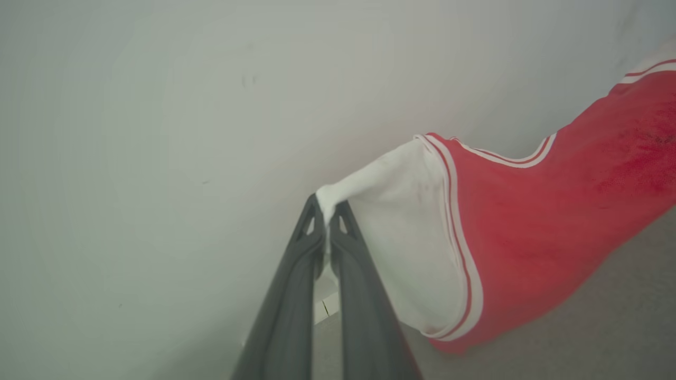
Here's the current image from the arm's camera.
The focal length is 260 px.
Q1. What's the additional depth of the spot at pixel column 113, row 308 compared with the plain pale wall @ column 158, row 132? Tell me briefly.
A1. 99 millimetres farther.

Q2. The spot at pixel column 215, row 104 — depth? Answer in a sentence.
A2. I'd estimate 295 millimetres.

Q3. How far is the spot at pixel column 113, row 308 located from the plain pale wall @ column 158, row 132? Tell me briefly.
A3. Around 312 millimetres, point to point.

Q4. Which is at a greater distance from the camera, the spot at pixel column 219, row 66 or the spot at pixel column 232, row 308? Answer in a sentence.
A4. That would be the spot at pixel column 232, row 308.

